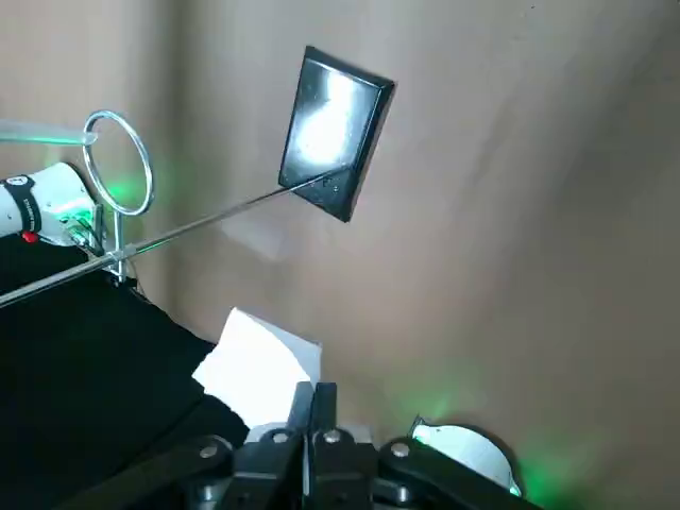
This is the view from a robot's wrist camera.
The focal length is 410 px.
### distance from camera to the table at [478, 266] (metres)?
0.543 metres

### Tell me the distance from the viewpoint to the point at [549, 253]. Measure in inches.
19.3 inches

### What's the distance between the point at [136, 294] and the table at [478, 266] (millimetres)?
856 millimetres

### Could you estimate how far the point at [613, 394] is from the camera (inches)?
20.4 inches

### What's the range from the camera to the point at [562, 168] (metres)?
0.447 metres

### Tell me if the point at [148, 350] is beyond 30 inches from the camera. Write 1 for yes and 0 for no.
1

